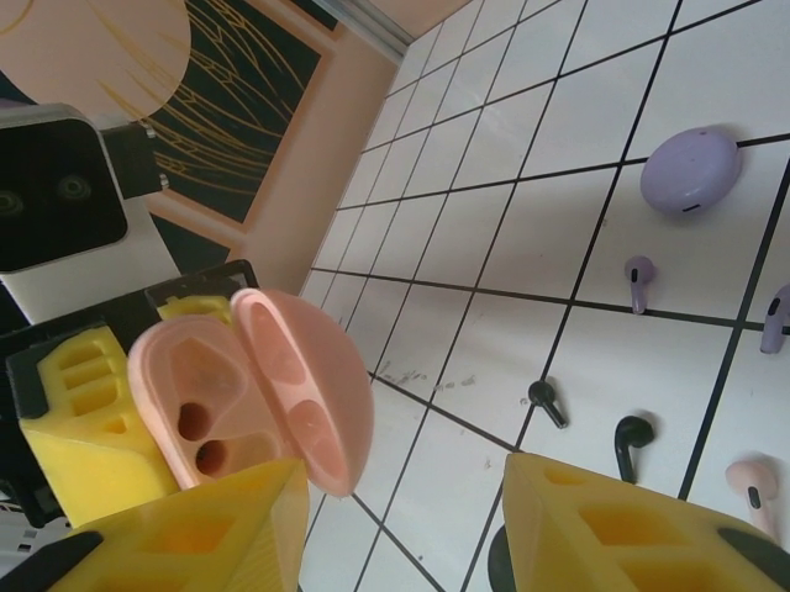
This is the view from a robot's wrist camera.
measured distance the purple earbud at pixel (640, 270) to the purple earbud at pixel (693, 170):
58 millimeters
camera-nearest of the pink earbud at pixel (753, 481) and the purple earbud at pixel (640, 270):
the pink earbud
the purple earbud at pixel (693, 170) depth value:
253 millimeters
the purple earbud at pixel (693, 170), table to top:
21 millimeters
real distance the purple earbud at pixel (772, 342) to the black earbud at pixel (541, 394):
120 millimeters
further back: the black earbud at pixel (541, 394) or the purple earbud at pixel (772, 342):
the black earbud
